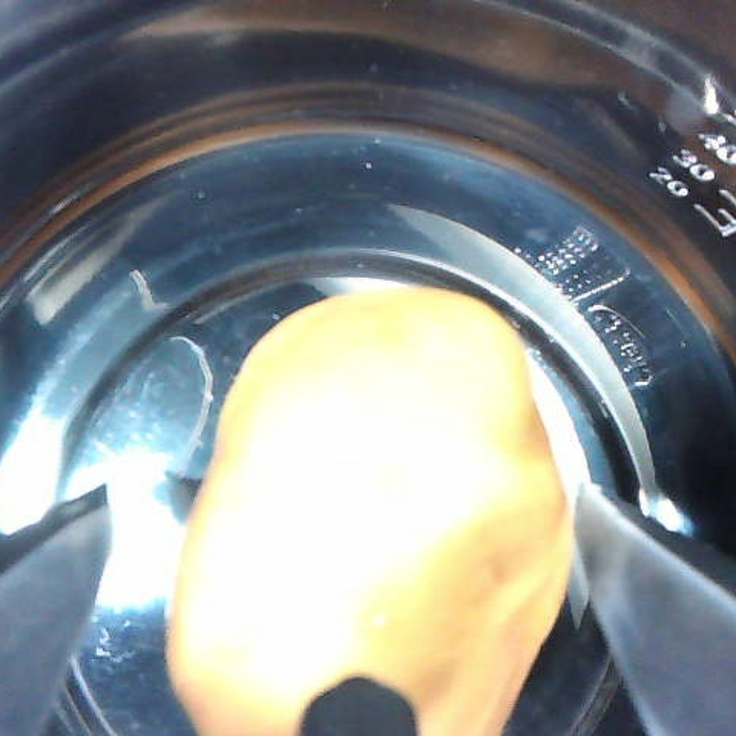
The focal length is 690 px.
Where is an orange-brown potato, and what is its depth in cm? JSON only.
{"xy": [374, 508], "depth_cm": 9.2}
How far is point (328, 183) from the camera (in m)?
0.152
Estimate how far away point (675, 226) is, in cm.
13.4
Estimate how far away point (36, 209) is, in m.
0.136
